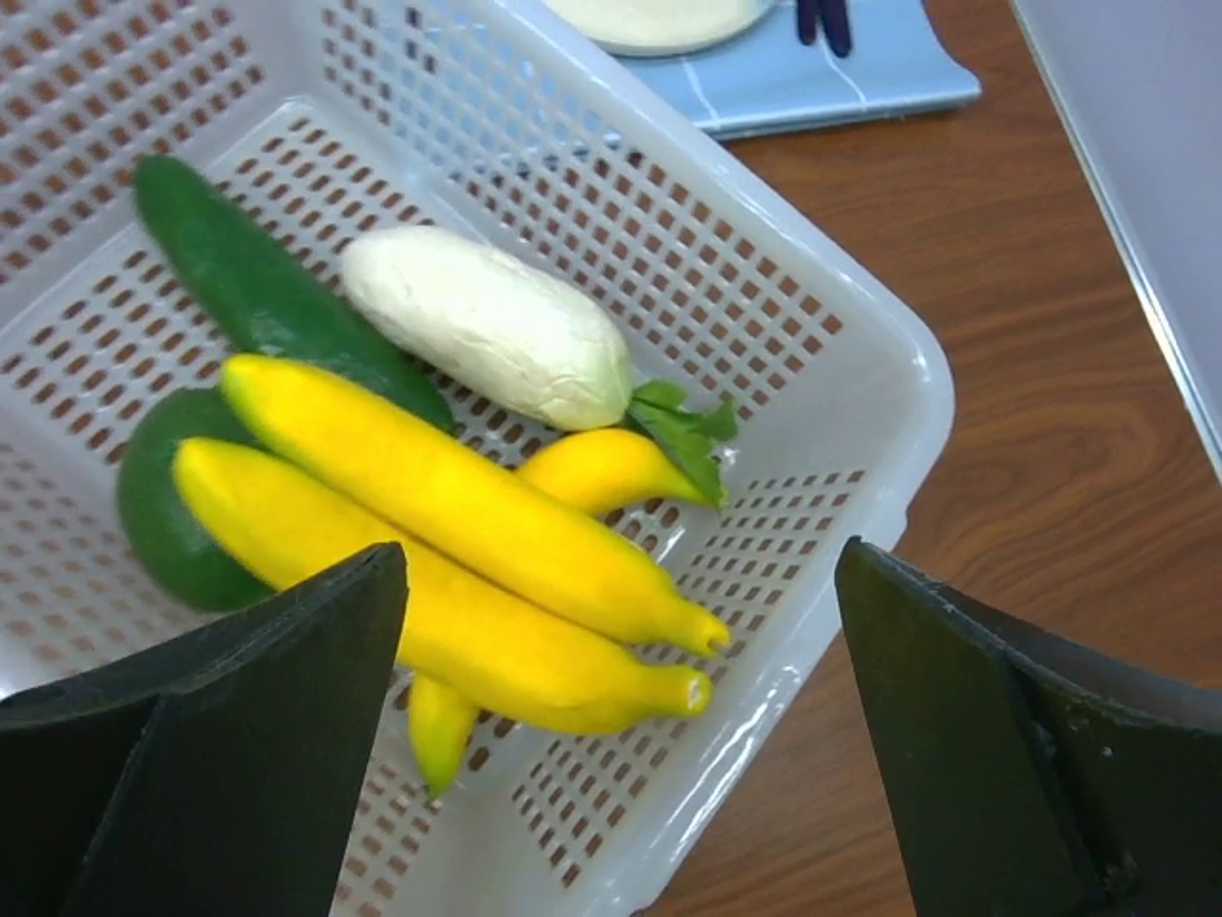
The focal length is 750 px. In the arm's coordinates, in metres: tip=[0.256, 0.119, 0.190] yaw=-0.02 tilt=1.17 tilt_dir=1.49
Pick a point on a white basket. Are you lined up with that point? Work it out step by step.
White basket: at (869, 383)
Spot straight below the gripper: (580, 611)
Offset right in the picture ≈ 0.101 m
Offset up in the picture ≈ 0.080 m
Picture right, in the arm's axes = (cos(yaw), sin(yaw)) = (cos(-0.02), sin(-0.02)) = (1.000, -0.020)
Picture up, in the arm's axes = (-sin(yaw), cos(yaw)) = (0.020, 1.000)
Move = offset right × picture right + offset up × picture up = 0.101 × (1.000, -0.020) + 0.080 × (0.020, 1.000) = (0.103, 0.078) m
Goal = tip + move = (0.256, 0.119) + (0.103, 0.078) = (0.359, 0.197) m
Distance to move = √(0.103² + 0.078²) = 0.129 m
Lined up (within 0.02 m)? 0.129 ≥ 0.02, so no
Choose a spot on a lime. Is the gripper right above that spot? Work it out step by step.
Lime: at (163, 528)
Spot straight below the gripper: (580, 611)
Offset right in the picture ≈ -0.136 m
Offset up in the picture ≈ 0.026 m
Picture right, in the arm's axes = (cos(yaw), sin(yaw)) = (cos(-0.02), sin(-0.02)) = (1.000, -0.020)
Picture up, in the arm's axes = (-sin(yaw), cos(yaw)) = (0.020, 1.000)
Move = offset right × picture right + offset up × picture up = -0.136 × (1.000, -0.020) + 0.026 × (0.020, 1.000) = (-0.135, 0.029) m
Goal = tip + move = (0.256, 0.119) + (-0.135, 0.029) = (0.121, 0.148) m
Distance to move = √((-0.135)² + 0.029²) = 0.138 m
Lined up (within 0.02 m)? 0.138 ≥ 0.02, so no
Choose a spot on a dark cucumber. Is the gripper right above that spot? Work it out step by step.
Dark cucumber: at (249, 289)
Spot straight below the gripper: (580, 611)
Offset right in the picture ≈ -0.125 m
Offset up in the picture ≈ 0.121 m
Picture right, in the arm's axes = (cos(yaw), sin(yaw)) = (cos(-0.02), sin(-0.02)) = (1.000, -0.020)
Picture up, in the arm's axes = (-sin(yaw), cos(yaw)) = (0.020, 1.000)
Move = offset right × picture right + offset up × picture up = -0.125 × (1.000, -0.020) + 0.121 × (0.020, 1.000) = (-0.123, 0.123) m
Goal = tip + move = (0.256, 0.119) + (-0.123, 0.123) = (0.133, 0.242) m
Distance to move = √((-0.123)² + 0.123²) = 0.174 m
Lined up (within 0.02 m)? 0.174 ≥ 0.02, so no
